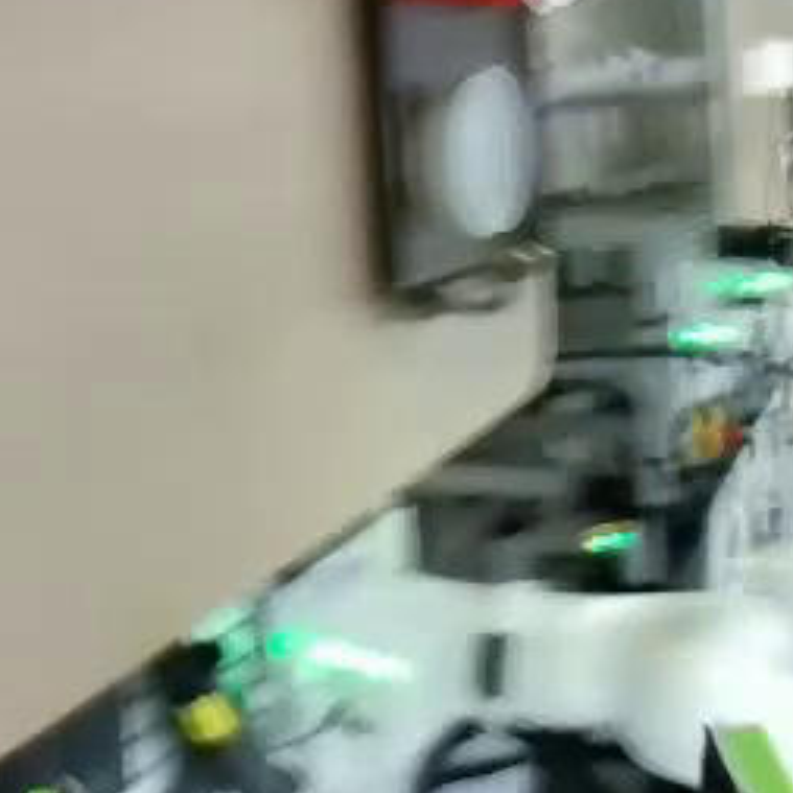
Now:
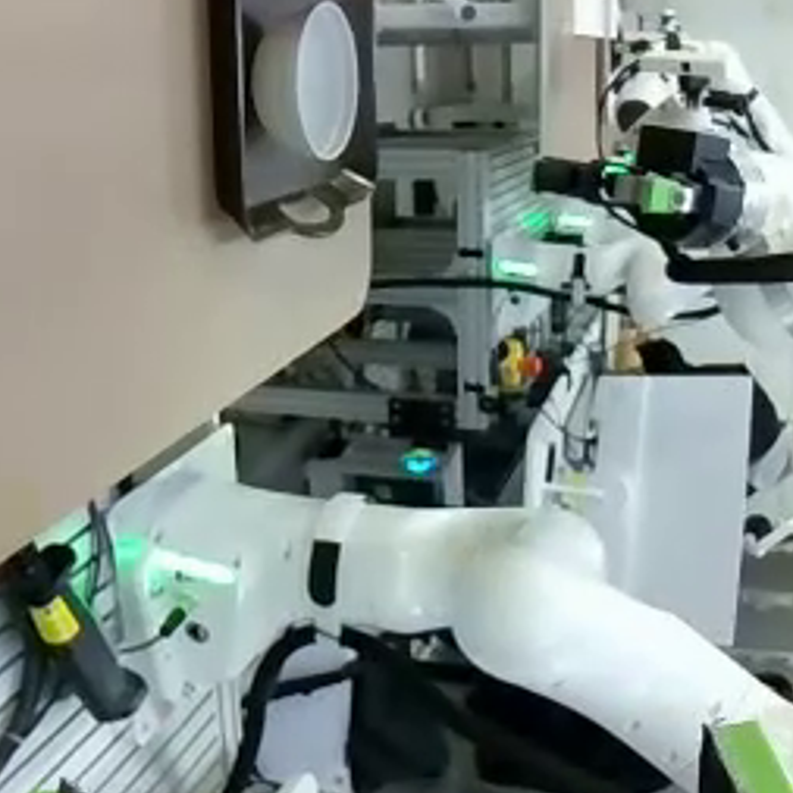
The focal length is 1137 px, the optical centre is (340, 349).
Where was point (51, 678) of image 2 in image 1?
[201, 776]
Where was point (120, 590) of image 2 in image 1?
[276, 685]
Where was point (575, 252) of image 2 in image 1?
[756, 318]
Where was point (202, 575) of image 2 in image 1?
[365, 667]
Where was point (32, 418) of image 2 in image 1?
[176, 515]
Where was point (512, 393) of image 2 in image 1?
[693, 466]
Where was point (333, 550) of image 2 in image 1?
[500, 640]
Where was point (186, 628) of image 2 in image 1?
[348, 721]
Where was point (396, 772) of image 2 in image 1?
out of view
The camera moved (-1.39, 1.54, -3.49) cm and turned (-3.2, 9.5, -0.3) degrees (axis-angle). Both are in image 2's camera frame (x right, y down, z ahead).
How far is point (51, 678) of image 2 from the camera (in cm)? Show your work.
Match in image 1: (201, 776)
Lens distortion: too large to triangulate
Depth by eye ≈ 84.9 cm
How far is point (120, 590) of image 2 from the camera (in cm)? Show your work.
Match in image 1: (276, 685)
Lens distortion: too large to triangulate
Depth by eye ≈ 93.4 cm
